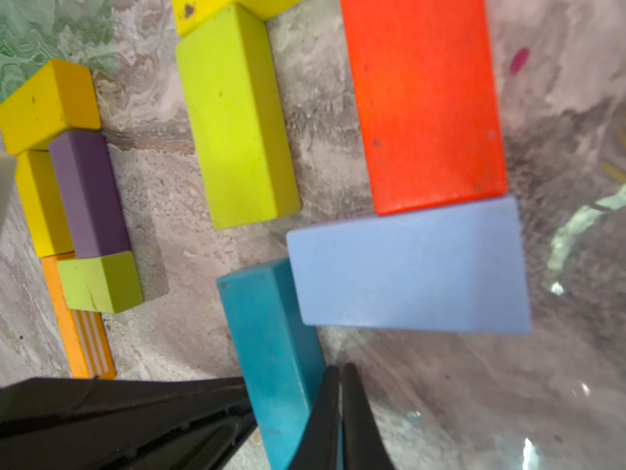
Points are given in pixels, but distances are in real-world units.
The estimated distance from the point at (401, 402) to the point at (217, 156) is 10.0 cm.
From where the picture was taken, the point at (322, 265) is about 7.7 cm away.
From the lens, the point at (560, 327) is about 6.1 cm away.
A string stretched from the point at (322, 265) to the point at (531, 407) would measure 6.8 cm.
